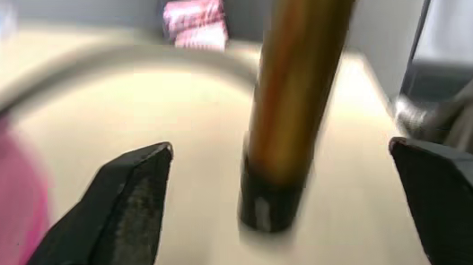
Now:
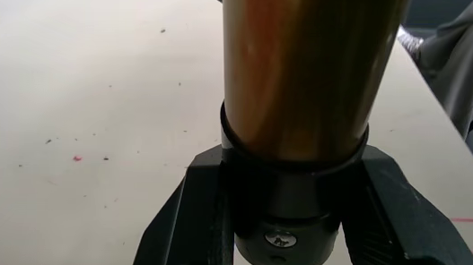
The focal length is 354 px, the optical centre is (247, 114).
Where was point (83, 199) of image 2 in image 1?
hidden
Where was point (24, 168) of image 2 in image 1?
hidden
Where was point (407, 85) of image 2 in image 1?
hidden
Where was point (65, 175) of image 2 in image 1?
hidden
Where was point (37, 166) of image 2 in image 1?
hidden
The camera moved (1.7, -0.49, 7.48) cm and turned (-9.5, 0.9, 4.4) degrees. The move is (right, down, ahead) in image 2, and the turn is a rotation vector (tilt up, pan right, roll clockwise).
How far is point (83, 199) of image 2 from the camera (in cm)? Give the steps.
Same point in image 1: hidden, so can't triangulate
Depth by eye ≈ 18.1 cm
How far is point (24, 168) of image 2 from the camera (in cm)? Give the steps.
Same point in image 1: hidden, so can't triangulate
Depth by eye ≈ 19.8 cm
